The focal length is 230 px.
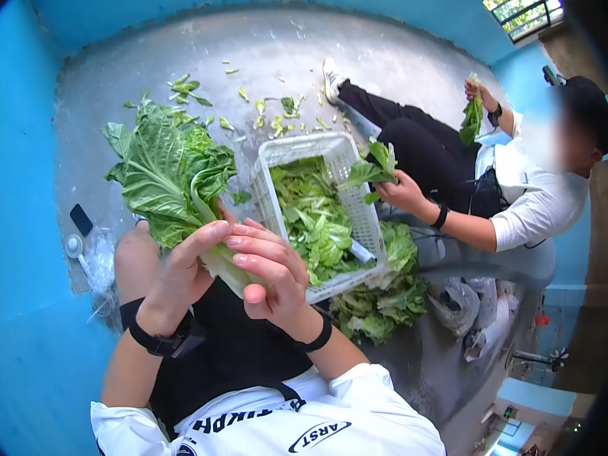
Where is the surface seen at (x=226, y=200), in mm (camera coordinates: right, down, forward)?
(-319, -116, 926)

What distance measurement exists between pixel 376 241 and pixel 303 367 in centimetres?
54.7

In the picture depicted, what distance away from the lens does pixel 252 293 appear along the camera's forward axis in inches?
7.49

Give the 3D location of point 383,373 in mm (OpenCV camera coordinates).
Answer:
(141, 245, 325)

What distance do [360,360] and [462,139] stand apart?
78.7 cm

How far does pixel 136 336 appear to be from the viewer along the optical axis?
21.2cm

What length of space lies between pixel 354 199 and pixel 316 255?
0.865ft

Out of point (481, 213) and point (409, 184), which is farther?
point (481, 213)

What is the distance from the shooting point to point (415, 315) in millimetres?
984

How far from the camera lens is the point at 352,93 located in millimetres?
1003

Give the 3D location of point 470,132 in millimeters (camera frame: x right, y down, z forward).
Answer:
(593, -328, 615)

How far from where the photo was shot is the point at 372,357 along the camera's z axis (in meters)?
1.15

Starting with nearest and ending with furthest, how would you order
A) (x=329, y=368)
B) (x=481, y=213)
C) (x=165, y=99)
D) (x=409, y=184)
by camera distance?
(x=329, y=368), (x=409, y=184), (x=481, y=213), (x=165, y=99)

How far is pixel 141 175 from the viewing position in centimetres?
18.0

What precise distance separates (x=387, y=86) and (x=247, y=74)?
944mm

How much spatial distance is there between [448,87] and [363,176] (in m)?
2.12

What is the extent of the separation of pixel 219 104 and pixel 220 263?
965mm

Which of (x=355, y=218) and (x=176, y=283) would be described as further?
(x=355, y=218)

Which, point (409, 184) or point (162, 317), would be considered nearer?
point (162, 317)

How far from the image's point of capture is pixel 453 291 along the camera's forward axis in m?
1.11

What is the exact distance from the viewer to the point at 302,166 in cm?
98.1

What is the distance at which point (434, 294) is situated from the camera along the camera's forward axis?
1195 mm

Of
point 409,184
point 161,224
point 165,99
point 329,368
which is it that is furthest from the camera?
point 165,99
